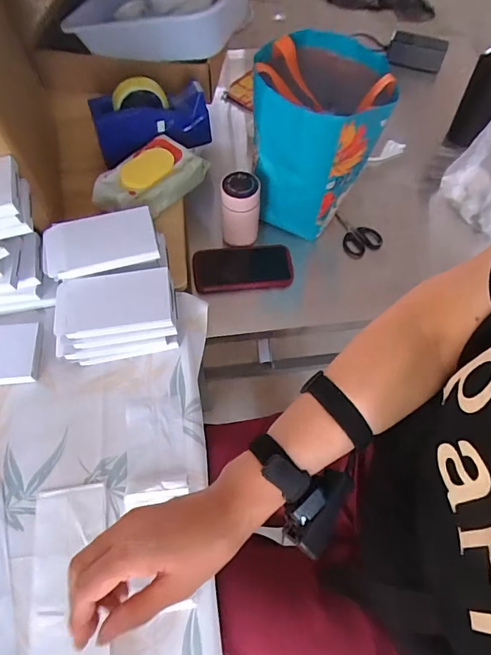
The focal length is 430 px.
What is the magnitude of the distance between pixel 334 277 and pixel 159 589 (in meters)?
0.587

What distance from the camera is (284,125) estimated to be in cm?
63.6

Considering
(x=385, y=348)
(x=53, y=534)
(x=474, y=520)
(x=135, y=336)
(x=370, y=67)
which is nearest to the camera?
(x=474, y=520)

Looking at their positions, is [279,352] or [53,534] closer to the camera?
[53,534]

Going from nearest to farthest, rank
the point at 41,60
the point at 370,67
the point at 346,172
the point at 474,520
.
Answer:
the point at 474,520 → the point at 346,172 → the point at 370,67 → the point at 41,60

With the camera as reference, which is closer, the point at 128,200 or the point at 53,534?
the point at 53,534

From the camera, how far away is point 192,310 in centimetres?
67.6

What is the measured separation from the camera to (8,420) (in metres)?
0.576

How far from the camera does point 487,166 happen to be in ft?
2.606

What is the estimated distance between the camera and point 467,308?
32.3 centimetres

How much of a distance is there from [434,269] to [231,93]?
2.140 ft

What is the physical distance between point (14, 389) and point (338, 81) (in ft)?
2.436

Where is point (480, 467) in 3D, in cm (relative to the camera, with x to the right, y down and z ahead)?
(14.6, 8.7, 26.8)

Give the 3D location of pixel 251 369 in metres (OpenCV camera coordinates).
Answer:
(0.013, 0.092, 0.952)

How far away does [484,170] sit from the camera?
80.1 cm

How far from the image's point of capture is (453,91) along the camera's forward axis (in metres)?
1.096

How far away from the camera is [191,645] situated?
46.7 cm

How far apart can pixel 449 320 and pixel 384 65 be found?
670 mm

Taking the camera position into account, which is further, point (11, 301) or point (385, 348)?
point (11, 301)

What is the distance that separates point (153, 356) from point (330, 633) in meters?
0.396

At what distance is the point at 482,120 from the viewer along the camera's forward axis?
36.47 inches

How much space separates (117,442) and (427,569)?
0.389 m

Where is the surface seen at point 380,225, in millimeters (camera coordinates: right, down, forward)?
(252, -191, 807)
